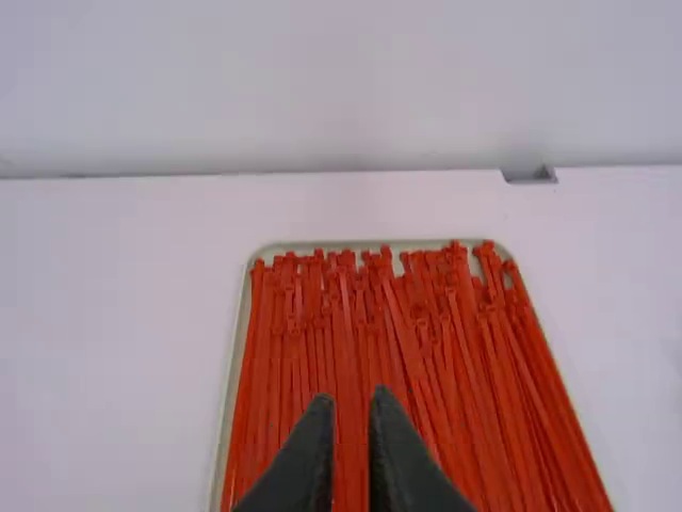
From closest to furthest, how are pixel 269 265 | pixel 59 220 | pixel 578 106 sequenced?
pixel 269 265, pixel 59 220, pixel 578 106

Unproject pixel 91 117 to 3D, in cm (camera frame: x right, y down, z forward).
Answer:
(-29.3, -16.1, 46.6)

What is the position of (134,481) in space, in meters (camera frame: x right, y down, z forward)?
(-0.146, 0.149, 0.278)

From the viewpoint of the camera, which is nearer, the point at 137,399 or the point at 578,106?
the point at 137,399

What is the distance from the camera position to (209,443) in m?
0.294

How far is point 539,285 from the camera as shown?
0.401 metres

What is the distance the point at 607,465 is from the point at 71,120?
60.8 centimetres

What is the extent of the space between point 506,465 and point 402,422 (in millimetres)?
252

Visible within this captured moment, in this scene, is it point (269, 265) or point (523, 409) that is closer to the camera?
point (523, 409)

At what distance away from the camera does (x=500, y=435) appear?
0.294 metres

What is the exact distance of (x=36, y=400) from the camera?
1.029 feet

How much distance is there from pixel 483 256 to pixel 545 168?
0.699 ft

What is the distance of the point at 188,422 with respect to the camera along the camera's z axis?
12.01 inches

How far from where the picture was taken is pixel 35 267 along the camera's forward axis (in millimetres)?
401

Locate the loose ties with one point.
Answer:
[426, 341]

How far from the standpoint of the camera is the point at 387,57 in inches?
17.19

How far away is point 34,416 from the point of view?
12.02 inches

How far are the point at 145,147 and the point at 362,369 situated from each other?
37.9cm
